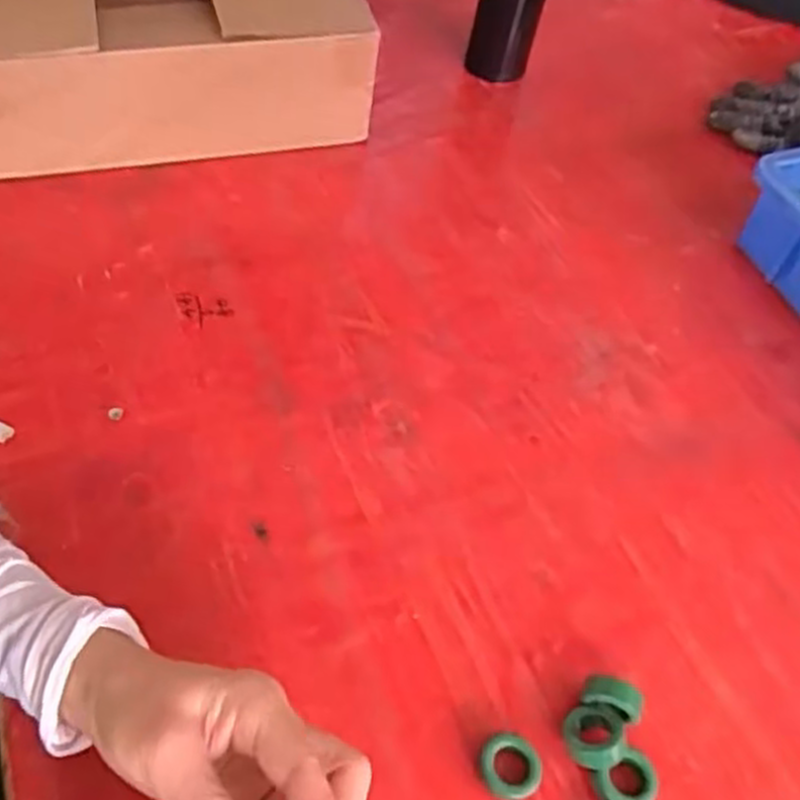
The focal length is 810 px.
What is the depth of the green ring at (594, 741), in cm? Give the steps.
Endpoints: (592, 706), (592, 770)
Actual size ≈ 3.4 cm
Size in the image = 770 − 706 = 64 px
Distance from the camera = focal length × actual size / size in the image = 810 × 3.4 / 64 = 43.0 cm
